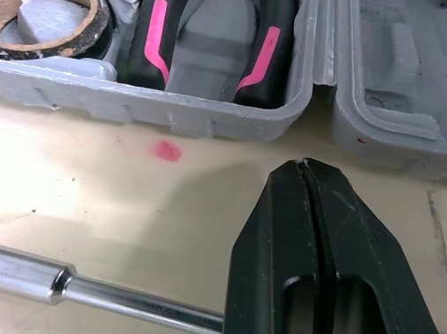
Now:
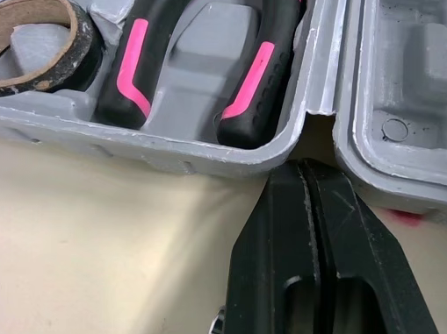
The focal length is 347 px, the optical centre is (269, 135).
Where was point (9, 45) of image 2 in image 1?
[15, 16]
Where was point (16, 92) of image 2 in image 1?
[40, 57]
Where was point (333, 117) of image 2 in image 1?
[335, 86]
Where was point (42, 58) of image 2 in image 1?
[57, 30]
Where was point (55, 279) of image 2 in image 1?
[84, 231]
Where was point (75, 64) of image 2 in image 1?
[96, 36]
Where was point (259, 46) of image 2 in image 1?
[267, 29]
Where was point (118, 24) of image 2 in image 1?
[134, 4]
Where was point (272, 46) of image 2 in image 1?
[278, 30]
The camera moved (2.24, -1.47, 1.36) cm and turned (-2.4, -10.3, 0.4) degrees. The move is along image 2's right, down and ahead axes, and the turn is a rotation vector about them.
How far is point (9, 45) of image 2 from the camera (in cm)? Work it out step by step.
Same point in image 1: (15, 16)
Lens distortion: small
Corrected for the turn = (15, 16) rotated by (2.4, 10.3, -0.4) degrees = (97, 14)
Shift in x = 97 - 9 = 88 px
Pixels from centre = 97 - 269 = -172 px
Depth = (focal length * move right - pixels from centre * move ahead) / shift = (347 * 2.24 - (-172) * 1.36) / 88 = (777.28 - (-233.92)) / 88 = 1011.2 / 88 = 11.5 cm
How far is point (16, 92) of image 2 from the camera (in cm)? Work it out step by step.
Same point in image 1: (40, 57)
Lens distortion: small
Corrected for the turn = (40, 57) rotated by (2.4, 10.3, -0.4) degrees = (119, 51)
Shift in x = 119 - 16 = 103 px
Pixels from centre = 119 - 269 = -150 px
Depth = (focal length * move right - pixels from centre * move ahead) / shift = (347 * 2.24 - (-150) * 1.36) / 103 = (777.28 - (-204)) / 103 = 981.28 / 103 = 9.5 cm
